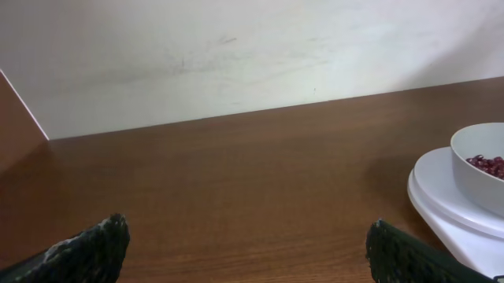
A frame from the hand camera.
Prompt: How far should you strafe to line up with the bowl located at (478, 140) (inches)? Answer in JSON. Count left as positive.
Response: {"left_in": -10.1}

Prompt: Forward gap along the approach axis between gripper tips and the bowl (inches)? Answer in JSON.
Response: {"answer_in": 7.4}

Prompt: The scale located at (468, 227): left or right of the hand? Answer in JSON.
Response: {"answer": "right"}

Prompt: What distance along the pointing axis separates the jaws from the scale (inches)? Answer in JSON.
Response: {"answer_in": 4.3}

